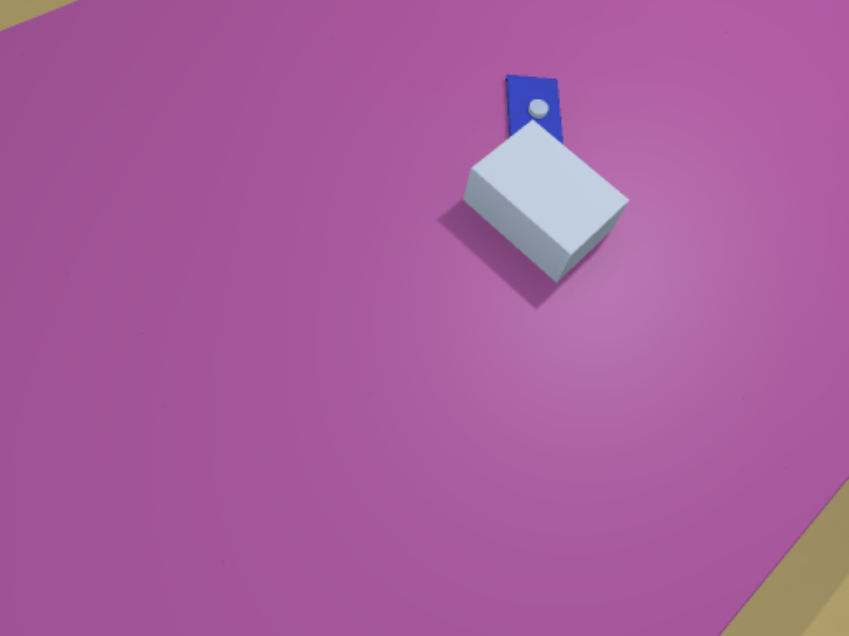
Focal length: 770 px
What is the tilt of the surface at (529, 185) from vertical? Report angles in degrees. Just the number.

90

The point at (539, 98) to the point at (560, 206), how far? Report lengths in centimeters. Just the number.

17.8

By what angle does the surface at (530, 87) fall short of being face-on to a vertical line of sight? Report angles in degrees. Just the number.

0

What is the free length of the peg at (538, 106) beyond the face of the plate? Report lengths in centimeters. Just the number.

0.6

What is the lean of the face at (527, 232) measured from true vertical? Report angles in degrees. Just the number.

0

